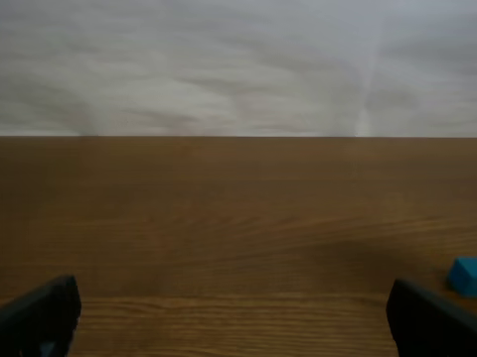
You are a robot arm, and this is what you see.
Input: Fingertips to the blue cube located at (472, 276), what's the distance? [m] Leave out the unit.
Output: 0.307
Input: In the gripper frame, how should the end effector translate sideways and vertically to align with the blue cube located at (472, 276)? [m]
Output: right: 0.216; down: 0.139
